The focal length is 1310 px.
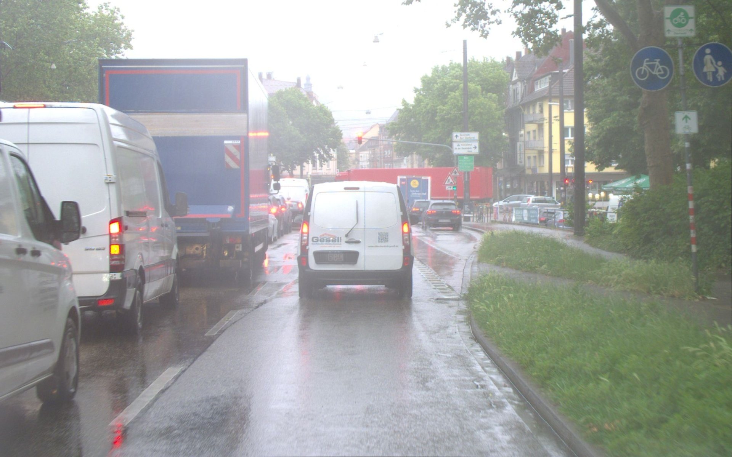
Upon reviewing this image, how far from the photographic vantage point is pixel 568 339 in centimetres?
1105

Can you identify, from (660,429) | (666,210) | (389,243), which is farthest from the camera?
(666,210)

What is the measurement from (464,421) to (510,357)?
2.98 m

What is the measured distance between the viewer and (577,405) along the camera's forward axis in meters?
8.85

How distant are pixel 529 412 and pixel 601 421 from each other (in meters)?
1.50

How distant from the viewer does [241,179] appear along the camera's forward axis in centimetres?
2219

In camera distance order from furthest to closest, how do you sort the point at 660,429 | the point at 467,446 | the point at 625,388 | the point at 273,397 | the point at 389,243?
the point at 273,397, the point at 389,243, the point at 625,388, the point at 467,446, the point at 660,429

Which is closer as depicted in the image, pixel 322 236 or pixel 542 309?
pixel 542 309

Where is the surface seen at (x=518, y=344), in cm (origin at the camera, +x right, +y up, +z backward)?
(146, -113, -1235)

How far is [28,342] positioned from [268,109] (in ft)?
47.6

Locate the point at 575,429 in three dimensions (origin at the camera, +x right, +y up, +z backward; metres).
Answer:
(1.36, -1.32, -8.41)

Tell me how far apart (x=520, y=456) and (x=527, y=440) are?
0.53 m

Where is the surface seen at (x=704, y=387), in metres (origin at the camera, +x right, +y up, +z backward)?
(2.07, -0.99, -7.95)

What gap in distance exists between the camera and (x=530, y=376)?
1087 centimetres

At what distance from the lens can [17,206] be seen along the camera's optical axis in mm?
8267

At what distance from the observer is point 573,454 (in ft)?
25.6

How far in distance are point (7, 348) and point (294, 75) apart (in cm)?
1484

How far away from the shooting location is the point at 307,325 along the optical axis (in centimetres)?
2217

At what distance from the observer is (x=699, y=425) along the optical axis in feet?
23.6

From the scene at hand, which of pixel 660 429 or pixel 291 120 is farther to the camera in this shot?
pixel 291 120

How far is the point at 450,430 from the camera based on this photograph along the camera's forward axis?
8.69 metres

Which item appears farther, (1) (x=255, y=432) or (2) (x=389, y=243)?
(1) (x=255, y=432)

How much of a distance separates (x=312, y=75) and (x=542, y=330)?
1086 cm
